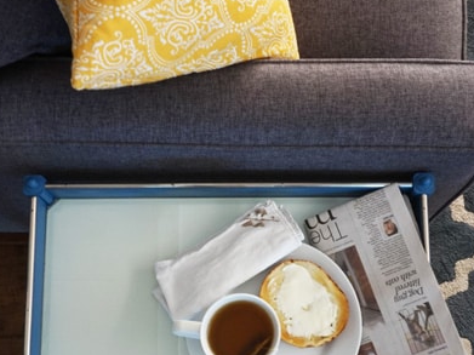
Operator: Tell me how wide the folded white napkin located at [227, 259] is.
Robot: Something like 6.7 cm.
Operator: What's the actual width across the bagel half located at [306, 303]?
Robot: Around 11.2 cm across.
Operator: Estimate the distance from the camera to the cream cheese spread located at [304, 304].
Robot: Roughly 107.9 cm from the viewpoint.
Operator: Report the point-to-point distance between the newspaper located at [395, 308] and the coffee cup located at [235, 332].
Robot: approx 21.4 cm
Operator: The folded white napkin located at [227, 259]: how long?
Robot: 19.2 cm end to end.
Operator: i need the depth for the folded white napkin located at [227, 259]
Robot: Looks like 110.2 cm.
